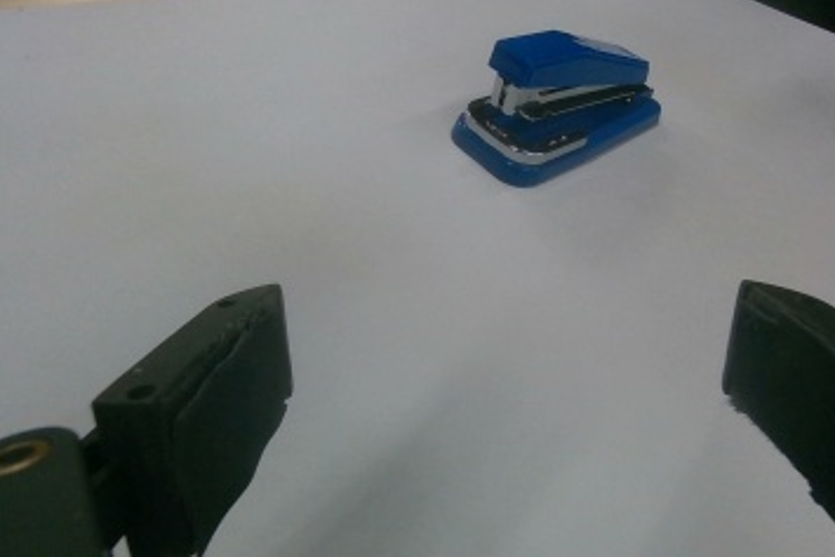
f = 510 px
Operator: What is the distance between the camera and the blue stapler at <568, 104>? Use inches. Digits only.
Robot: 10.2
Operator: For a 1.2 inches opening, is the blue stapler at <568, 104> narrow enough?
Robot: nope
